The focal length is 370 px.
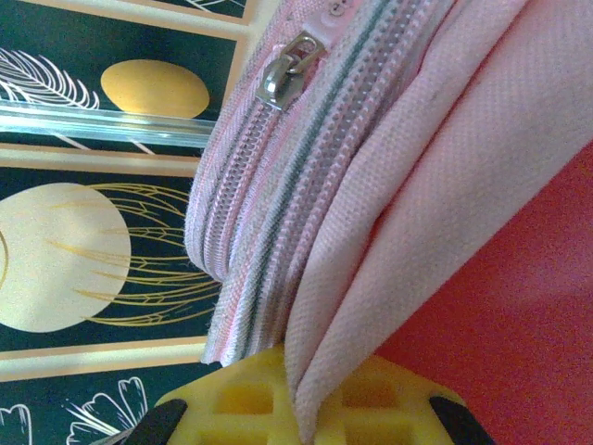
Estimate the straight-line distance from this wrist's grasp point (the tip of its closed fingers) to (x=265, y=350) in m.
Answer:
0.01

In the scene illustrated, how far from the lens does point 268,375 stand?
0.07 m

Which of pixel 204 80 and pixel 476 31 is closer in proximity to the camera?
pixel 476 31

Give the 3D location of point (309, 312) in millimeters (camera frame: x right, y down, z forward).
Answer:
(3, 17, 72)

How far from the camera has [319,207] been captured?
0.07m

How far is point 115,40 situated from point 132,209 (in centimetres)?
28.3

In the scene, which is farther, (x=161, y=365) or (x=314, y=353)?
(x=161, y=365)

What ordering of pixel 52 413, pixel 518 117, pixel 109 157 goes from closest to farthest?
pixel 518 117 → pixel 52 413 → pixel 109 157

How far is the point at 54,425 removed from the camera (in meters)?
0.54

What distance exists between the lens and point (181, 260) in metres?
0.67

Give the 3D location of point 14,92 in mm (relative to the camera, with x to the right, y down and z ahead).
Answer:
(-480, -228, 617)

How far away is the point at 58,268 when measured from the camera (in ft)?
1.99

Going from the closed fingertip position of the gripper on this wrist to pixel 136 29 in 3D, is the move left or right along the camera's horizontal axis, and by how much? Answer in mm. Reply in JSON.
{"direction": "left", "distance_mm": 230}

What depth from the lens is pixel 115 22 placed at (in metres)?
0.51

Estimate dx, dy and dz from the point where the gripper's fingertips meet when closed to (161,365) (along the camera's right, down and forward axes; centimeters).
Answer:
(-22.7, 19.9, 51.6)

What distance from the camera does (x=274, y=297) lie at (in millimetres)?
80

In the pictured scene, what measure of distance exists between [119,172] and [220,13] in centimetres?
35.1

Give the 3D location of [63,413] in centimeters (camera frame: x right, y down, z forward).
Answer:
(-35.1, 28.1, 54.6)

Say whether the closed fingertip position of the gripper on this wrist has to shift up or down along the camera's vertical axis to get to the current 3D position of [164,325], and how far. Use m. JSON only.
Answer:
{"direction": "down", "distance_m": 0.137}

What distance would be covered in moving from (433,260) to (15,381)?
688 millimetres

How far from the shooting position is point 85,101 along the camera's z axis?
0.65 m

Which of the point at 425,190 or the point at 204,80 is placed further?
the point at 204,80

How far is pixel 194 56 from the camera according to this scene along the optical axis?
573 mm

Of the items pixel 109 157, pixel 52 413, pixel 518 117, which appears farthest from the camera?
pixel 109 157

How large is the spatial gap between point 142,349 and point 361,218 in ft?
2.09

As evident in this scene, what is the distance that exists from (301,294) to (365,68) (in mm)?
47

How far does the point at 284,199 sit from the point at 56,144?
74.5 centimetres
